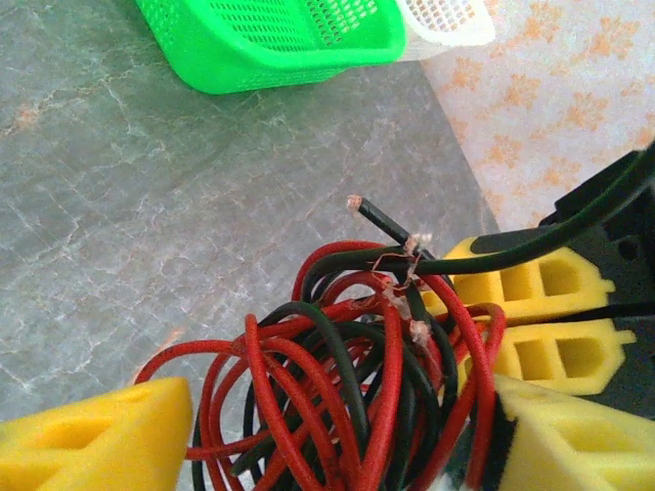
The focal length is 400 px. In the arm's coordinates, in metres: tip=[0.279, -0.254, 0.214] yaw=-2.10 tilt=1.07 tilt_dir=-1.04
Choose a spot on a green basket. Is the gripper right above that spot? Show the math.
Green basket: at (226, 46)
Spot straight below the gripper: (327, 395)
Offset right in the picture ≈ 0.006 m (measured parallel to the ground, though from here the point appears left of the landing spot)
Offset up in the picture ≈ 0.214 m
Picture right, in the arm's axes = (cos(yaw), sin(yaw)) = (cos(-2.10), sin(-2.10)) = (-0.505, -0.863)
Picture up, in the arm's axes = (-sin(yaw), cos(yaw)) = (0.863, -0.505)
Move = offset right × picture right + offset up × picture up = 0.006 × (-0.505, -0.863) + 0.214 × (0.863, -0.505) = (0.182, -0.113) m
New position = tip + move = (0.279, -0.254) + (0.182, -0.113) = (0.461, -0.367) m
Length of the move = √(0.182² + (-0.113)²) = 0.214 m
Lined up (within 0.02 m)? 0.214 ≥ 0.02, so no
